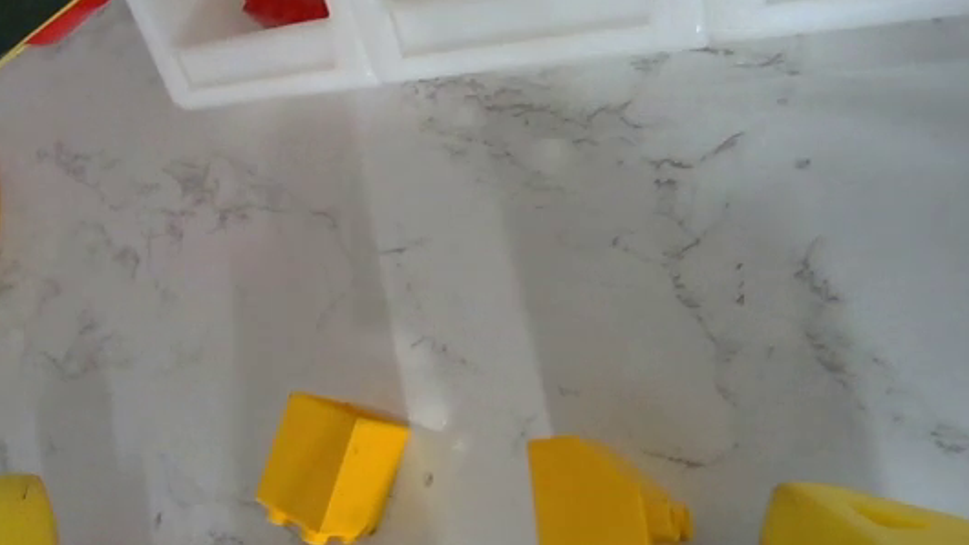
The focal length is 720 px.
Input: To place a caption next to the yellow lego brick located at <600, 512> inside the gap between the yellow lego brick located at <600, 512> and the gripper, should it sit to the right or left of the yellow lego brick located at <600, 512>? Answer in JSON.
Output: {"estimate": "left"}
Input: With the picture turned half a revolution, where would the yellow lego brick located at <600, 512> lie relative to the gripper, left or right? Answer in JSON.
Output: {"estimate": "left"}
